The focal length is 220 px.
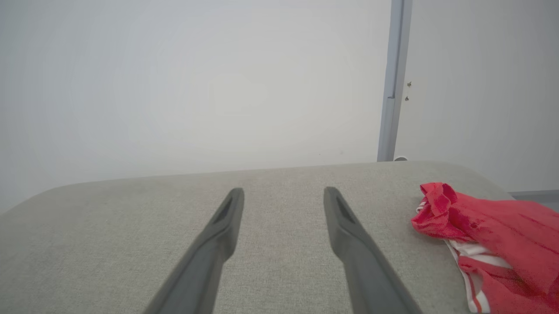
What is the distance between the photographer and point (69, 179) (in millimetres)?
750

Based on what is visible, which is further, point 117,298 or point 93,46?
point 93,46

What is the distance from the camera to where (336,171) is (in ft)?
1.417

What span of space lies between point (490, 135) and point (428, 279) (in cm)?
74.9

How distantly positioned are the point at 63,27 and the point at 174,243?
64.7 cm

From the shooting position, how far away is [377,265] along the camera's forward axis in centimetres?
6.5

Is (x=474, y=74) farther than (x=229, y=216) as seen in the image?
Yes

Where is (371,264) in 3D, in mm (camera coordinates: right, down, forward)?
(29, 34, 67)

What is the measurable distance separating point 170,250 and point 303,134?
0.456 m

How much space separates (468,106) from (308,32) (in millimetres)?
555

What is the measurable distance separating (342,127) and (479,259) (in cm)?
46.3

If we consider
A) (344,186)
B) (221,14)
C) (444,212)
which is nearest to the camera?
(444,212)

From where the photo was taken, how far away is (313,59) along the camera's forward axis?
0.551 meters

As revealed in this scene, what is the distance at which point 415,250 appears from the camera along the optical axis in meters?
0.244

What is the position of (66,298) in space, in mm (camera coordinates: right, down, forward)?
(-260, 174, 246)

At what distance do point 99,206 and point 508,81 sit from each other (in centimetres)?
111.9

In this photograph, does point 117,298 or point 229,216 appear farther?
point 117,298

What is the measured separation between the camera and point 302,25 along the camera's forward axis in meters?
0.518

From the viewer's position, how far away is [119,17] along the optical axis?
1.662 ft

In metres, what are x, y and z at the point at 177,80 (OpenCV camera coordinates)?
(-0.279, -0.207, 0.587)

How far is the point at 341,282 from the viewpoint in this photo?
22.6cm

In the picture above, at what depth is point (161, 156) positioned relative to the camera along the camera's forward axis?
2.272 feet

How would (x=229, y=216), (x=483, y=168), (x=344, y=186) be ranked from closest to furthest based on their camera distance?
(x=229, y=216)
(x=344, y=186)
(x=483, y=168)
